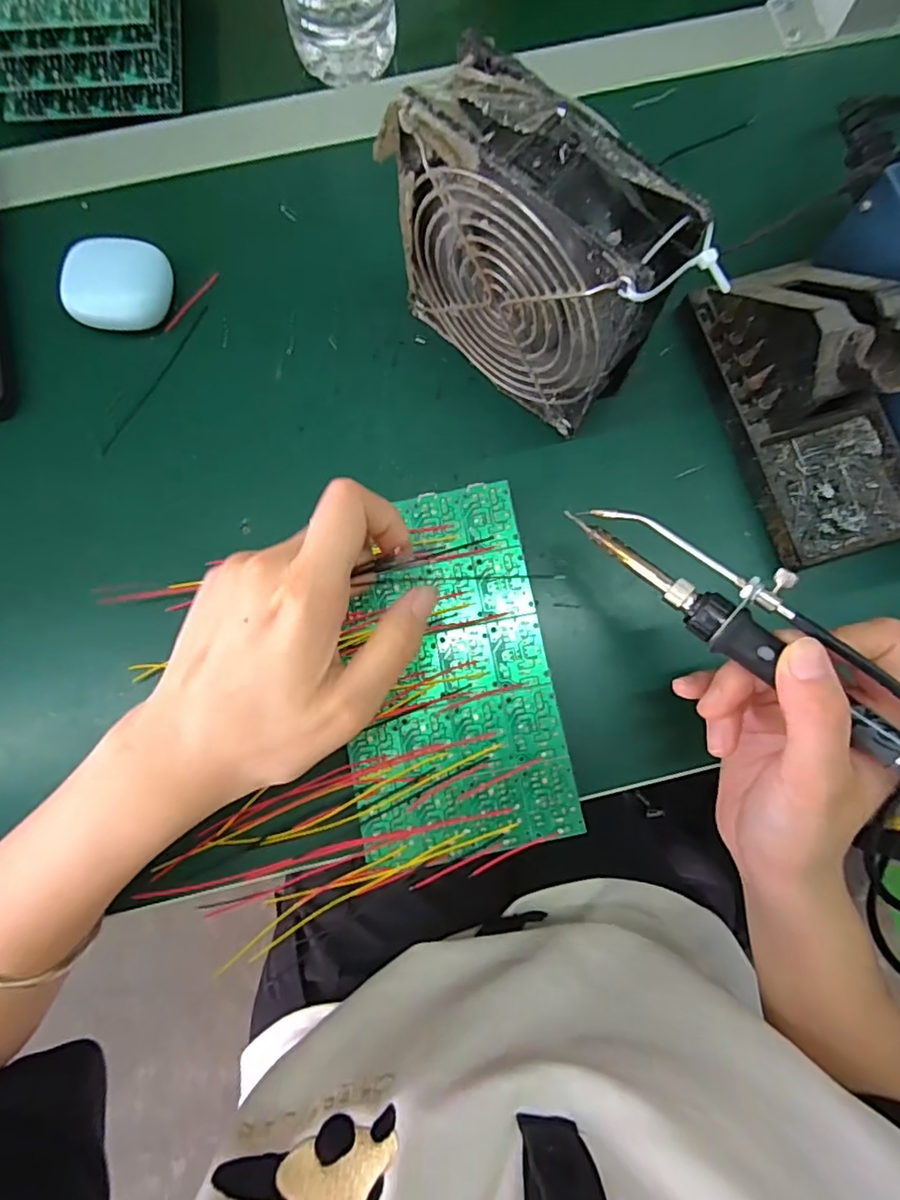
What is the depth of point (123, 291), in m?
0.298
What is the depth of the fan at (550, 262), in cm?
26.4
